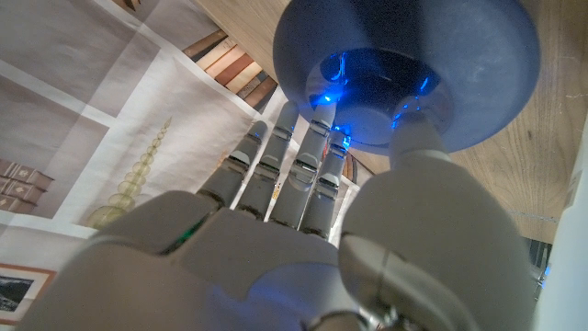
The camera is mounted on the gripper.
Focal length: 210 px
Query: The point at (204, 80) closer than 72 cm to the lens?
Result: Yes.
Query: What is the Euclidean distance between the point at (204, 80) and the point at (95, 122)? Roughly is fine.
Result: 18 cm.
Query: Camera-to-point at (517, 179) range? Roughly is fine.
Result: 41 cm.
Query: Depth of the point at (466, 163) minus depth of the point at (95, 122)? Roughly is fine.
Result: 12 cm.
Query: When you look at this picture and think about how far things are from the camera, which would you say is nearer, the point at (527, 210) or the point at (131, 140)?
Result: The point at (131, 140).
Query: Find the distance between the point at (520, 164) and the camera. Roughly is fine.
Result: 37 cm.
